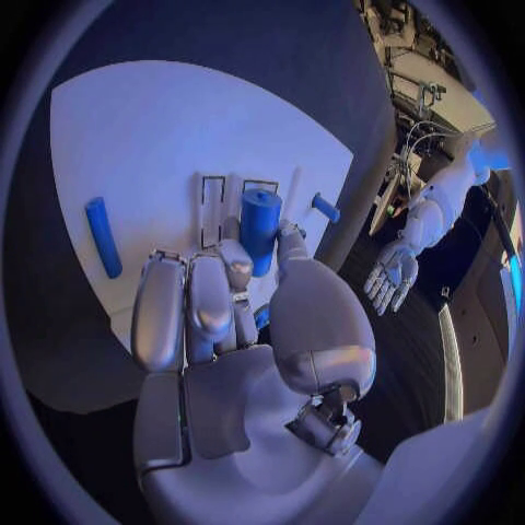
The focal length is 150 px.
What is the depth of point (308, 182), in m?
0.167
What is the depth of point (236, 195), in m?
0.122
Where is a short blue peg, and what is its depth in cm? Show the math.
Location: (325, 207)
Opposite edges: (313, 198), (338, 220)
Apparent size = sqrt((338 - 313)**2 + (220 - 198)**2) = 33 px
Physical size ~ 4.2 cm
Depth = focal length * physical size / apparent size = 150 * 4.2 / 33 = 19.1 cm
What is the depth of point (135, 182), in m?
0.070
